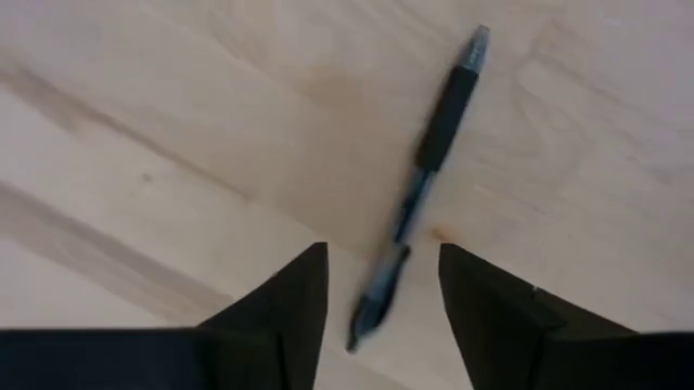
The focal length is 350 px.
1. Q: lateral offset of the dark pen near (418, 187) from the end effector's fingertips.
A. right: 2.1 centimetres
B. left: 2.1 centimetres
A
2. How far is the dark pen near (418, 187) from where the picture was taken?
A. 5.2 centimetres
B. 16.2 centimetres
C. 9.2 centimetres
B
